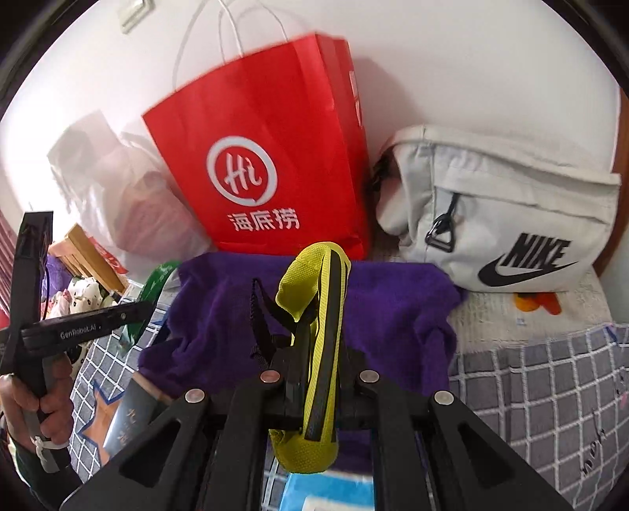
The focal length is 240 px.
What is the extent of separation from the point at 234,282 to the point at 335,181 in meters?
0.20

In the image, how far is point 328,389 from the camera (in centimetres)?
7.1

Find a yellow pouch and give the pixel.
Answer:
[320, 315]

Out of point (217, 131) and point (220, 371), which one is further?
point (220, 371)

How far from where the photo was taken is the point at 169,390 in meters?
0.20

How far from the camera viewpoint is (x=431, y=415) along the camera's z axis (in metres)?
0.06

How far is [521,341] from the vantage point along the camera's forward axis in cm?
19.0

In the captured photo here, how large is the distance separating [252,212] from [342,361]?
0.23 m

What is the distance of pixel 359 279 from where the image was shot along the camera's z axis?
27.6 cm

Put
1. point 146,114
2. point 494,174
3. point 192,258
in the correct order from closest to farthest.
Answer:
point 494,174 < point 146,114 < point 192,258

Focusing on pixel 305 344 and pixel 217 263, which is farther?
pixel 217 263

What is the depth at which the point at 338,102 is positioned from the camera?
173mm

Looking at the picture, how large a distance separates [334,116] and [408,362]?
0.23 meters

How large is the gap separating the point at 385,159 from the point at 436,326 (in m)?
0.20

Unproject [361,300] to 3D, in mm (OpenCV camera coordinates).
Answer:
(48, 37, 272)

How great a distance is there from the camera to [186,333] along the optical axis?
0.922 feet

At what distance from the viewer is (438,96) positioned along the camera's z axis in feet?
0.72

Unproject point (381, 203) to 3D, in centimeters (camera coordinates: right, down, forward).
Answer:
(7.2, -7.5, 27.0)
